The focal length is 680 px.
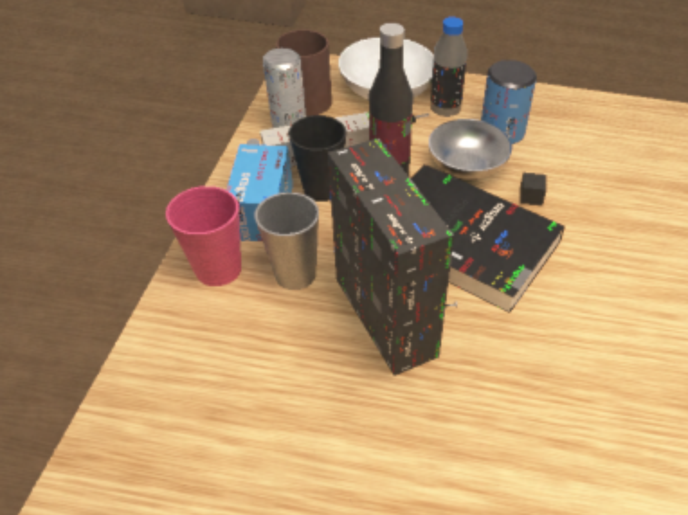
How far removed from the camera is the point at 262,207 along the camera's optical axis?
83.5 centimetres

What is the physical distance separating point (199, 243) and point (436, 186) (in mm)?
342

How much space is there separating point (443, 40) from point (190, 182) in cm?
160.5

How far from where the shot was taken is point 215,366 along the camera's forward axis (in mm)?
806

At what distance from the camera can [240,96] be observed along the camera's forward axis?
285.4 centimetres

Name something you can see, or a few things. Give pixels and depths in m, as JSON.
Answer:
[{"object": "book", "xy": [488, 238], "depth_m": 0.890}, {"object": "box", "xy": [389, 254], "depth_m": 0.657}, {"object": "cup", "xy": [316, 161], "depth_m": 0.930}, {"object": "bowl", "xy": [469, 148], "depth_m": 1.062}]

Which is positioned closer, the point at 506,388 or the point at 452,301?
the point at 506,388

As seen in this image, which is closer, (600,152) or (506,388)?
(506,388)

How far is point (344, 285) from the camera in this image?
0.858 meters

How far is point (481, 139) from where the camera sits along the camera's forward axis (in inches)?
41.65

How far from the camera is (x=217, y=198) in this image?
86.9cm

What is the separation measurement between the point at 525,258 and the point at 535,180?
154mm

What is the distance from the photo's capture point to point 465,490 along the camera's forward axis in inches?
26.93

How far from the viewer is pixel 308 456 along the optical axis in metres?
0.721

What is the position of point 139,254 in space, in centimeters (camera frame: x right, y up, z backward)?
(-64.4, 0.5, -226.3)

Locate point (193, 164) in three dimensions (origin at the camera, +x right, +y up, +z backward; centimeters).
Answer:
(-53.6, 33.1, -256.5)

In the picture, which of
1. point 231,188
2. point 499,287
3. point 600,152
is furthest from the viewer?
point 600,152

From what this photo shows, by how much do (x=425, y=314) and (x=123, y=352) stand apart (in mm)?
362
